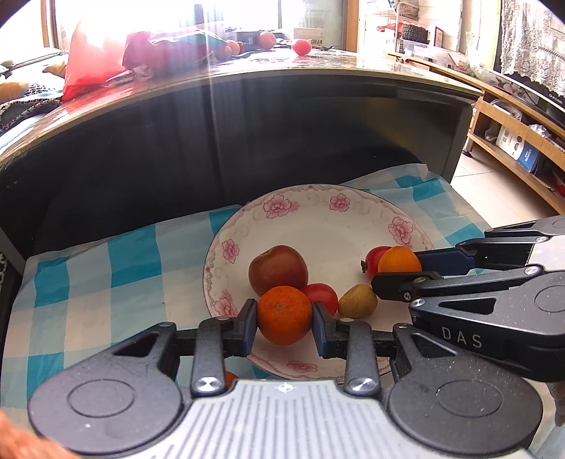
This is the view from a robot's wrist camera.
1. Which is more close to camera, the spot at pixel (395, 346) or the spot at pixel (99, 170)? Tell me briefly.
Going with the spot at pixel (395, 346).
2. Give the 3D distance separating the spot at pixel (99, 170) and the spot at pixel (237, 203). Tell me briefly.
Looks like 143 mm.
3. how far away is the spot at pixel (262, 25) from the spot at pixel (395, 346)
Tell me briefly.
approx 2637 mm
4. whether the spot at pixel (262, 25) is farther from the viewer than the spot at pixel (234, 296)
Yes
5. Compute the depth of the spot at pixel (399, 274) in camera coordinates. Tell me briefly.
146 mm from the camera.
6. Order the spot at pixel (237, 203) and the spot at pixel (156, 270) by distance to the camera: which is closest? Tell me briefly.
The spot at pixel (156, 270), I think.
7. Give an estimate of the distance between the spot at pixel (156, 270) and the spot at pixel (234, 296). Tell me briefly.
Around 87 mm, point to point.
